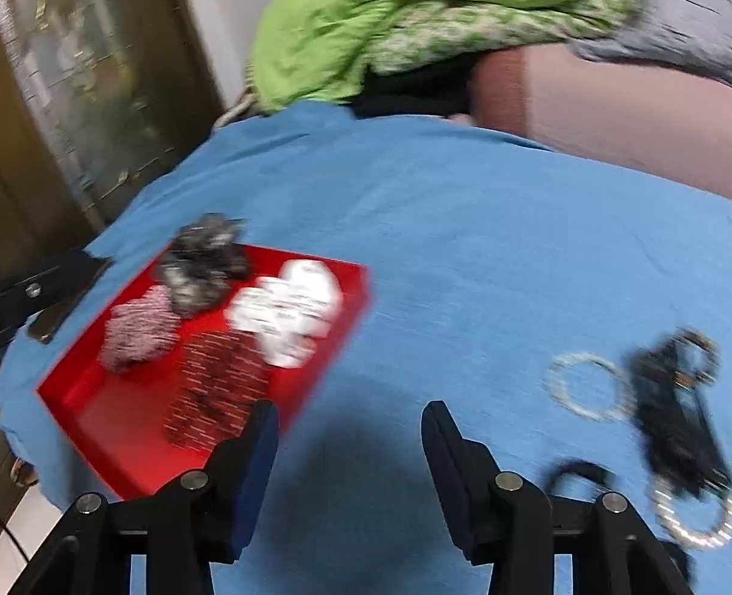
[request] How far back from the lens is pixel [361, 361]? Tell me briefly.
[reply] Close to 10.3 inches.
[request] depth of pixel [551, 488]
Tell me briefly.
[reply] 6.7 inches from the camera.
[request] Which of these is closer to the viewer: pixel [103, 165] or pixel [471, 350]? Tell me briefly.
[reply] Pixel [471, 350], by the look of it.
